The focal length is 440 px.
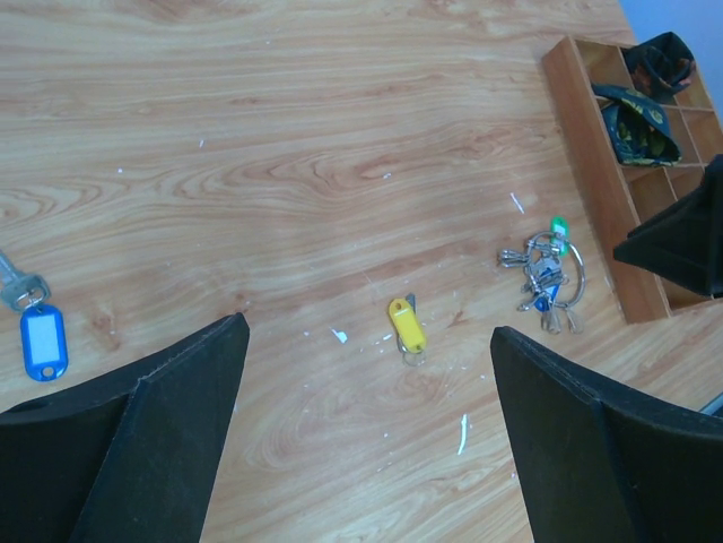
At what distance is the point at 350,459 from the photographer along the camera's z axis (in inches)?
13.28

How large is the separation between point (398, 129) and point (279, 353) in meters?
0.249

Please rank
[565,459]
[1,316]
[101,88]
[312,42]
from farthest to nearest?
1. [312,42]
2. [101,88]
3. [1,316]
4. [565,459]

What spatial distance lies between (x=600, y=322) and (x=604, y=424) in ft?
1.511

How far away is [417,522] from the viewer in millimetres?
345

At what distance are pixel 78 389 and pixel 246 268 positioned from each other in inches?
10.34

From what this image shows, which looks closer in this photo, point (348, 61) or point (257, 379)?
point (257, 379)

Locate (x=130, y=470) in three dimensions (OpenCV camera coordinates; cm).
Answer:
(-4.3, 3.5, 8.0)

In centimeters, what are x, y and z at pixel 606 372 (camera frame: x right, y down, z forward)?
(25.3, 10.3, 46.7)

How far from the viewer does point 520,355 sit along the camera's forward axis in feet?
0.392

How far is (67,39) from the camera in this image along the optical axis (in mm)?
333

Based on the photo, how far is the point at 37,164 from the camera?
0.997ft

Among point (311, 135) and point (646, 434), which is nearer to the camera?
point (646, 434)

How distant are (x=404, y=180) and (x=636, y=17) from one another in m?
0.587

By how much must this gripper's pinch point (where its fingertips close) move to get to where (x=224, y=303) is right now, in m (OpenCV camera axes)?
(-0.107, 0.002, 0.181)

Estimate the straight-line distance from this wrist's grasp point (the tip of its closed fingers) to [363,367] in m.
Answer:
0.218

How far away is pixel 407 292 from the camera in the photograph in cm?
39.5

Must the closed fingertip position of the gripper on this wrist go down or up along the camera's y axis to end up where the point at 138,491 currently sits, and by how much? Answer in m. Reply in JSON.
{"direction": "down", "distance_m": 0.022}

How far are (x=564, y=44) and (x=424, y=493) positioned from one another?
0.522 metres

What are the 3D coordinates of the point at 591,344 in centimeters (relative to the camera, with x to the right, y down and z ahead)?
(23.9, 7.3, 46.9)

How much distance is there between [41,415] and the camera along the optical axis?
65 mm

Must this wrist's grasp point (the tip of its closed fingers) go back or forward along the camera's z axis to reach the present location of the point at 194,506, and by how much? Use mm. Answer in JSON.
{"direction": "back", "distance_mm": 40}

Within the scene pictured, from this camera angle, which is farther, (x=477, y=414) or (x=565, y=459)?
(x=477, y=414)

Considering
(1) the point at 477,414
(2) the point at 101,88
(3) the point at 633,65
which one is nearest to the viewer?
(2) the point at 101,88

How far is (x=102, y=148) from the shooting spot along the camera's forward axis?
1.061 ft

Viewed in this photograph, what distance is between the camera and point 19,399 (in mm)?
267

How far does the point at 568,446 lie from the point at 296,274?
0.947ft
